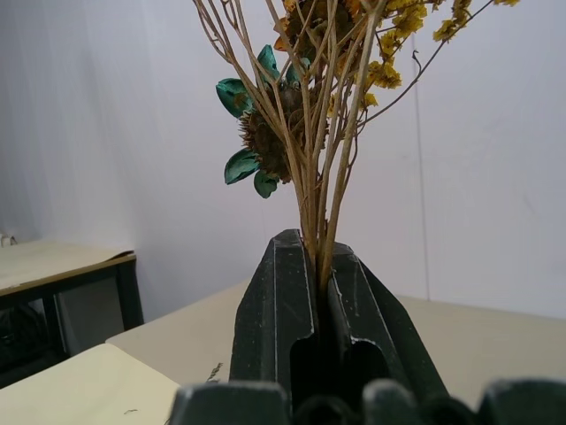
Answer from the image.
**Question:** Which sits further from the lens, the surface at 273,174 or the surface at 312,259? Answer in JSON.
**Answer:** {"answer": "surface at 273,174"}

**Question:** Would you say the surface at 271,90 sits under 2 inches away from the camera? Answer in JSON.
**Answer:** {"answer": false}

**Question:** What's the z-distance of the surface at 418,208 from the camera? I need it in inches. Answer in JSON.
**Answer:** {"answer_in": 22.8}

**Question:** Depth reading at the surface at 131,367? I need it in inches. Answer in JSON.
**Answer:** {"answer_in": 20.7}

